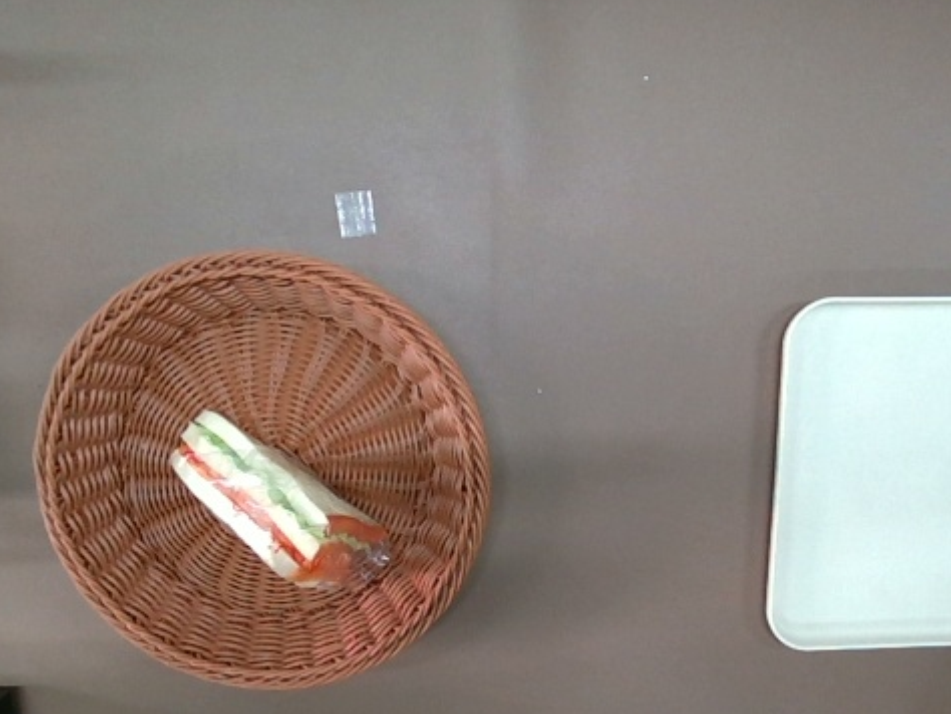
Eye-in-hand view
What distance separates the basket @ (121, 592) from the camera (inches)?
Roughly 21.0 in

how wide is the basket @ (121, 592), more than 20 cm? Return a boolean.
True

